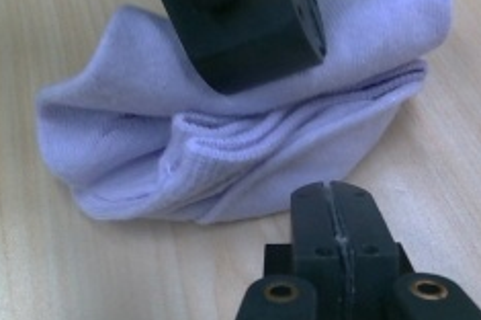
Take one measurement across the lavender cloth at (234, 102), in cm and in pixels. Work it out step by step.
Actual size ≈ 9.7 cm
Opposite edges: (39, 143), (424, 63)
Size in pixels = √((424 − 39)² + (143 − 63)²) = 393 px
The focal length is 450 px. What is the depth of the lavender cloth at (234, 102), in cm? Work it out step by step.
Depth = focal length × actual size ÷ size in pixels = 450 × 9.7 ÷ 393 = 11.1 cm
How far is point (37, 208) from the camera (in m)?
0.129
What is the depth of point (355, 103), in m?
0.109
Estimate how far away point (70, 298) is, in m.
0.115
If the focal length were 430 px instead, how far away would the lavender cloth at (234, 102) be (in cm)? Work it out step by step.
Depth = focal length × actual size ÷ size in pixels = 430 × 9.7 ÷ 393 = 10.6 cm
